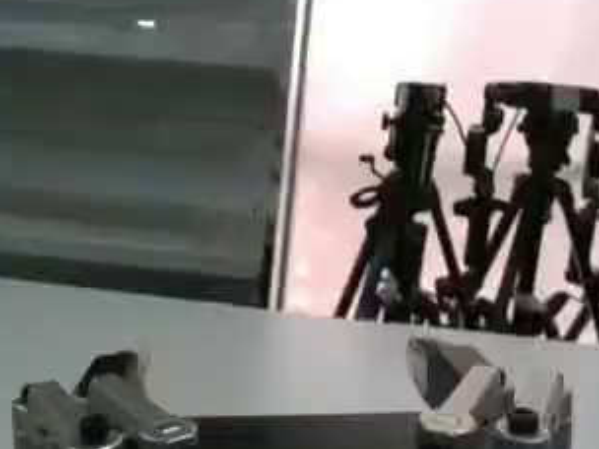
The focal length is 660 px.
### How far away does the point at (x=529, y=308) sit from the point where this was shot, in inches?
It's 50.9 inches away.

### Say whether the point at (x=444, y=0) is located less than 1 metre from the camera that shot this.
nope

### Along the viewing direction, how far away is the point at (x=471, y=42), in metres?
The point at (x=471, y=42) sits about 1.623 metres away.

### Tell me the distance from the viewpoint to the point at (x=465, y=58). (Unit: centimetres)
About 163.0 centimetres from the camera.

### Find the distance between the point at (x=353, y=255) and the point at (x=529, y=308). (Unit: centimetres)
Close to 47.2 centimetres.

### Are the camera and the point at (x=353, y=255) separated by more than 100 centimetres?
yep

